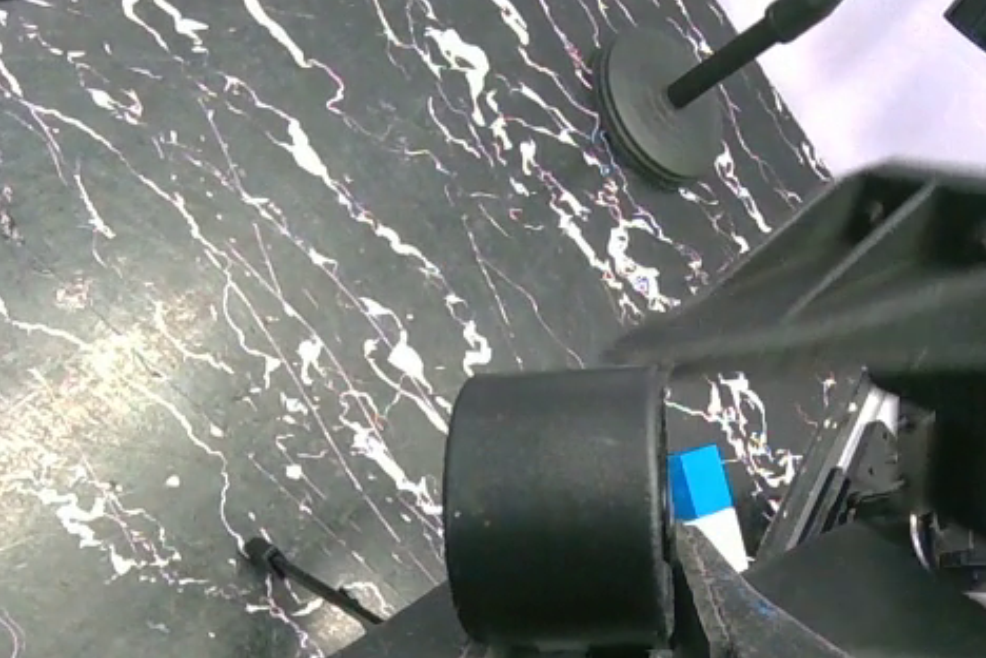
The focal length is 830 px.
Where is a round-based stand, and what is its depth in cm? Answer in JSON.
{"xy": [671, 146], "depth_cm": 54.7}
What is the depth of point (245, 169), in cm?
37.5
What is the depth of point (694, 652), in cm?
10.0
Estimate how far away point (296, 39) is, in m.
0.403
